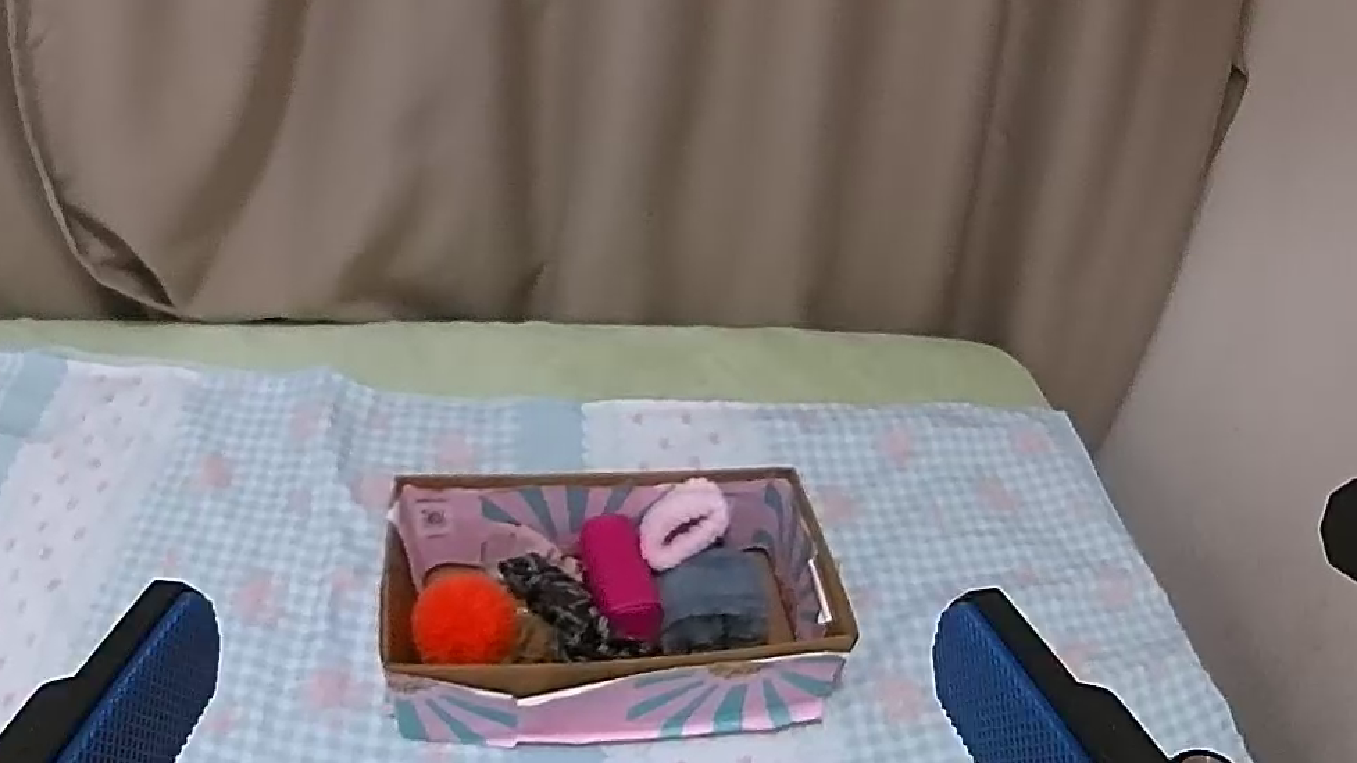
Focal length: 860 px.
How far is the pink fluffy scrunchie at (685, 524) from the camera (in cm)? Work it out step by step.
True size: about 7.1 cm
Edge pixels: (642, 546), (724, 494)
Size in the image = sqrt((724 - 642)^2 + (546 - 494)^2) = 97 px
Depth = focal length * true size / size in the image = 860 * 7.1 / 97 = 62.9 cm
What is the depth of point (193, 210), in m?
0.831
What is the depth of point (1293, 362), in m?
0.650
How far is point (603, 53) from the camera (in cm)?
83.0
